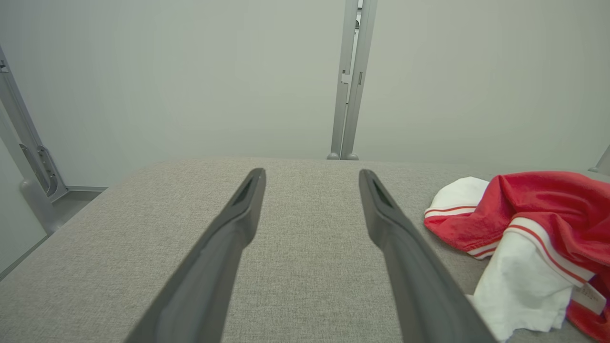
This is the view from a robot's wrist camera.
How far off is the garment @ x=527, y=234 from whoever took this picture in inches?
7.7 inches

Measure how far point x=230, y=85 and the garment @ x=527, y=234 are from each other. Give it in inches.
27.6 inches

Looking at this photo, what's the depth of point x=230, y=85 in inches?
26.8 inches

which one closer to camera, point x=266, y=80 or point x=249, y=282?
point x=249, y=282

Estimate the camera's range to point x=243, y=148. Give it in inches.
30.5 inches

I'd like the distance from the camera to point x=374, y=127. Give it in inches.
29.4 inches

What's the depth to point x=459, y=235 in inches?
10.0 inches

